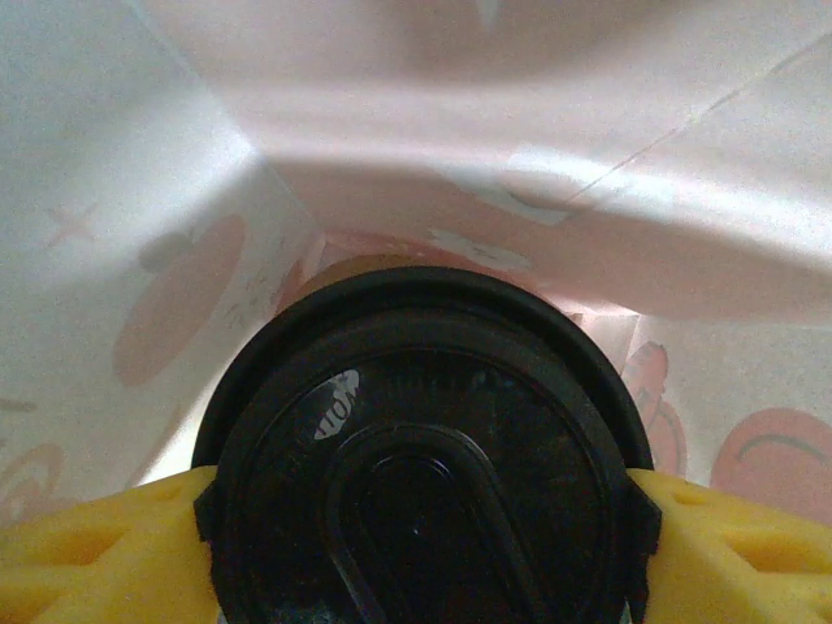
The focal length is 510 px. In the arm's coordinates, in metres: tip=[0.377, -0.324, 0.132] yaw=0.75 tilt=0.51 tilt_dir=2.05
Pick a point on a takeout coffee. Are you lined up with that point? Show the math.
Takeout coffee: pixel (421, 455)
Where the gripper would land: (422, 497)
Error right in the image: about -0.002 m
Error up in the image: about 0.011 m
Image right, in the arm's axes = (cos(yaw), sin(yaw)) = (cos(0.75), sin(0.75)) = (0.732, 0.682)
Image up, in the arm's axes = (-sin(yaw), cos(yaw)) = (-0.682, 0.732)
Move = error right * image right + error up * image up = -0.002 * (0.732, 0.682) + 0.011 * (-0.682, 0.732) = (-0.009, 0.007) m
Target = tip + move = (0.377, -0.324) + (-0.009, 0.007) = (0.368, -0.317) m
Distance to move = sqrt((-0.009)^2 + 0.007^2) = 0.011 m
Lined up (within 0.02 m)? 0.011 < 0.02, so yes
